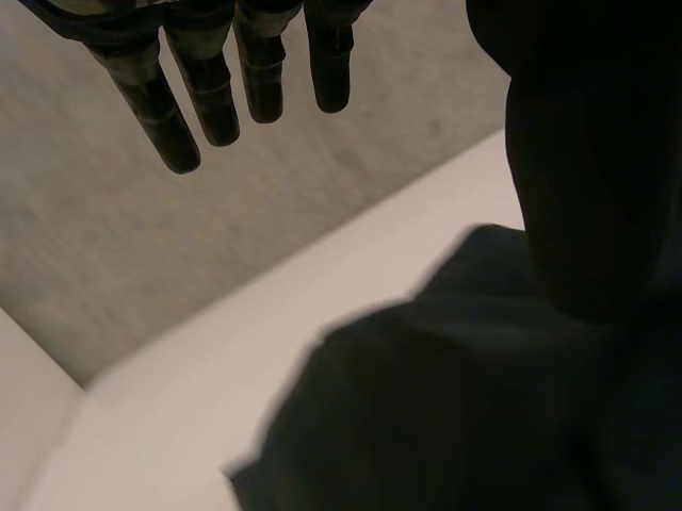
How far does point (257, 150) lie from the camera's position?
0.69 m

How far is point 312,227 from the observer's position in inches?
29.72

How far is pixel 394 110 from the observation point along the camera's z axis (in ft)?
2.44

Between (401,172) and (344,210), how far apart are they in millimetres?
127

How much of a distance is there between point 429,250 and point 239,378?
281 mm

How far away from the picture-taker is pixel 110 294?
0.68 m

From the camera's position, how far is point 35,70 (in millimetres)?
579

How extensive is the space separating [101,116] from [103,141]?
0.04 m

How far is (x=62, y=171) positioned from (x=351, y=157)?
1.488 feet

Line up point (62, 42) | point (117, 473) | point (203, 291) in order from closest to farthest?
point (117, 473), point (62, 42), point (203, 291)

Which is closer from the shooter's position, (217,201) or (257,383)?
(257,383)

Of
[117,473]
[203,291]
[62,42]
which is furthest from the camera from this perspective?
[203,291]

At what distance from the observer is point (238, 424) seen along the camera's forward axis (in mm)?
418

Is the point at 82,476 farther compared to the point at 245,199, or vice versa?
the point at 245,199

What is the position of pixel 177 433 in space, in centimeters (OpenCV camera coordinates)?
(-18.1, 19.3, 45.7)

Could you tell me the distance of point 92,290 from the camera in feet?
2.21

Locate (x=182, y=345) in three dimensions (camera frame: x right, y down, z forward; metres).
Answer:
(-0.257, 0.140, 0.673)

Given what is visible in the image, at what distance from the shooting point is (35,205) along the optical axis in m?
0.62

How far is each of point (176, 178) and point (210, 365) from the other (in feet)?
1.00

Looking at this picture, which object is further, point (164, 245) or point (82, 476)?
point (164, 245)

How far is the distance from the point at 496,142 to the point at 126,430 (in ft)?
2.50

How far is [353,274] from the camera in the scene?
1.920 feet

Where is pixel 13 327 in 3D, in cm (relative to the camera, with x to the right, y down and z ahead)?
(-49.9, 10.4, 62.9)
